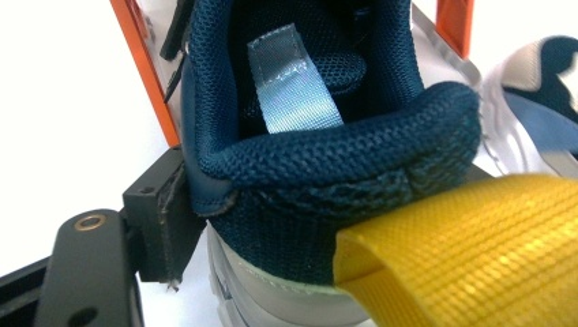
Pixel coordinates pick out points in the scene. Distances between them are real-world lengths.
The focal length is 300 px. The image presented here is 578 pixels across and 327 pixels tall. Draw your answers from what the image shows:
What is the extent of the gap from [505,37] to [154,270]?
13.37 inches

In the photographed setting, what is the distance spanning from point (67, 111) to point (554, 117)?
1.060ft

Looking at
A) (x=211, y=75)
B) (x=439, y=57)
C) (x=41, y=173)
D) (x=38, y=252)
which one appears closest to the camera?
(x=211, y=75)

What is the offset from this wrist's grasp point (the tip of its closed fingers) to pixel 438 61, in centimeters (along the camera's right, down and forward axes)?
(11.6, -8.8, 13.8)

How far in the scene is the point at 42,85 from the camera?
0.726 feet

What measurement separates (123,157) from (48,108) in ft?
0.245

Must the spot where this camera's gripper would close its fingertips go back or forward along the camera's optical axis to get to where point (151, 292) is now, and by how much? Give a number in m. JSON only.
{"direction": "forward", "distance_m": 0.048}

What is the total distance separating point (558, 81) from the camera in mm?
183

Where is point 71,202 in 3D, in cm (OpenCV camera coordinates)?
(-13.3, 2.4, 18.0)

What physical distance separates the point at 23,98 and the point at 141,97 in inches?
3.32

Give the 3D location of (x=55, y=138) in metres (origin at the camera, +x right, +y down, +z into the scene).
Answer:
(-0.159, -0.017, 0.200)

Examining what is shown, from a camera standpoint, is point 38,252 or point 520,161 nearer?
point 38,252

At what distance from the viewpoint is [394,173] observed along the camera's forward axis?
5.8 centimetres

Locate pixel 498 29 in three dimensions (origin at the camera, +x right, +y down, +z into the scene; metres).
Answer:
(0.198, -0.127, 0.277)

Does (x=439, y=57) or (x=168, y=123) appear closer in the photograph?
(x=168, y=123)

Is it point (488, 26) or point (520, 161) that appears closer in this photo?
point (520, 161)

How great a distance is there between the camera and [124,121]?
20.8 cm

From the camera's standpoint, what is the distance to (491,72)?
0.745 ft

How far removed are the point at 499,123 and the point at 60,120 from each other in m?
0.309

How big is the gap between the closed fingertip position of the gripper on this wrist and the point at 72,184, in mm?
164

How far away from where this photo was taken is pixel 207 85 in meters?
0.077

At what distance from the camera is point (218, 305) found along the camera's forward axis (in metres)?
0.154

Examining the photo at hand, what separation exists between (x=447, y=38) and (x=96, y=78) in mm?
285

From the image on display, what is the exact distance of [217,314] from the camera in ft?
0.517

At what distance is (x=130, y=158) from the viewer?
19.5cm

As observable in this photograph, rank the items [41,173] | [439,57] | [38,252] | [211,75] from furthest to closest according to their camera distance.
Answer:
1. [439,57]
2. [41,173]
3. [38,252]
4. [211,75]

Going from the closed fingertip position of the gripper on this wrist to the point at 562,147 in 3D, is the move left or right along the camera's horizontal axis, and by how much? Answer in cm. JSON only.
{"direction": "right", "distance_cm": 15.3}
